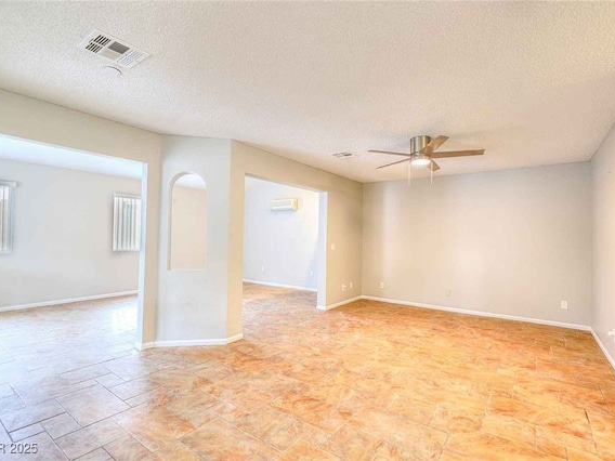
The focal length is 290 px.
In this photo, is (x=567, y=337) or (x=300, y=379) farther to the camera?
(x=567, y=337)

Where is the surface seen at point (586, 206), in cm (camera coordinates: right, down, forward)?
(432, -38, 433)

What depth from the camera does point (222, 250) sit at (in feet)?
12.5

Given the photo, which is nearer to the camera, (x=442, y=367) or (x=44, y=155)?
(x=442, y=367)

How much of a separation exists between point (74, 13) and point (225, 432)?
276 centimetres

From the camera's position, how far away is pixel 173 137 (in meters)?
3.81

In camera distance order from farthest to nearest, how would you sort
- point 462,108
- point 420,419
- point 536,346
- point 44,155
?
point 44,155 > point 536,346 > point 462,108 > point 420,419

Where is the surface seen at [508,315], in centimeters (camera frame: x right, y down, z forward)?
(351, 148, 496)

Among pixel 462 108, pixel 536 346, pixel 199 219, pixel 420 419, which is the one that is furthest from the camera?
pixel 199 219

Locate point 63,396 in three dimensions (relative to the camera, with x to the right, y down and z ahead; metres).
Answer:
(-2.08, 1.42, 2.64)

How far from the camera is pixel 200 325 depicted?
3.82m

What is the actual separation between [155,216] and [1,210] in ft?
12.6

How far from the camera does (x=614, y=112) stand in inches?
103

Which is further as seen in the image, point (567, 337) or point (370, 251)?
point (370, 251)

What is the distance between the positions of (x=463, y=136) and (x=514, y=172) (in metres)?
2.28

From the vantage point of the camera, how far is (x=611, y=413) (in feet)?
7.22

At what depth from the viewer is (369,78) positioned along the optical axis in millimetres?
2246

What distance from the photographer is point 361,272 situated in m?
6.69

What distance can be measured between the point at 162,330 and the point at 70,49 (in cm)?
300

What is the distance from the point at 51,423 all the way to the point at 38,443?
0.23m

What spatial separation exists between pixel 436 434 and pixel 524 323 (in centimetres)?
379

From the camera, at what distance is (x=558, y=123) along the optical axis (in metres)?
2.97

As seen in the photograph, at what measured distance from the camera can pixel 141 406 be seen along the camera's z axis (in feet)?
8.09
